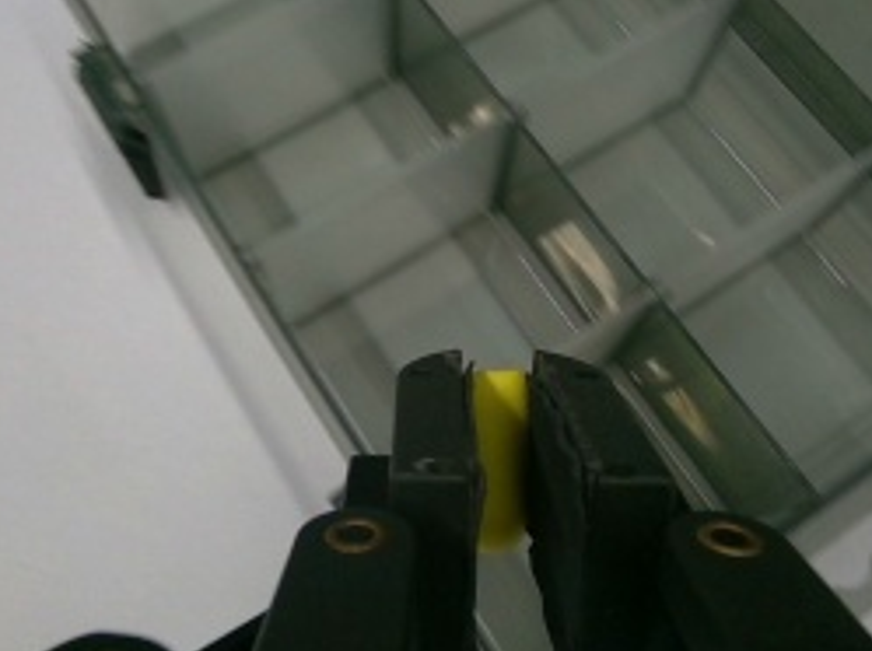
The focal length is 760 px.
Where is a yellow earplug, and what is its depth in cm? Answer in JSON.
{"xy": [499, 386], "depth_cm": 8.9}
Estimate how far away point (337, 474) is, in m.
0.175
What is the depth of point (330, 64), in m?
0.188
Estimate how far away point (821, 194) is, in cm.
15.2
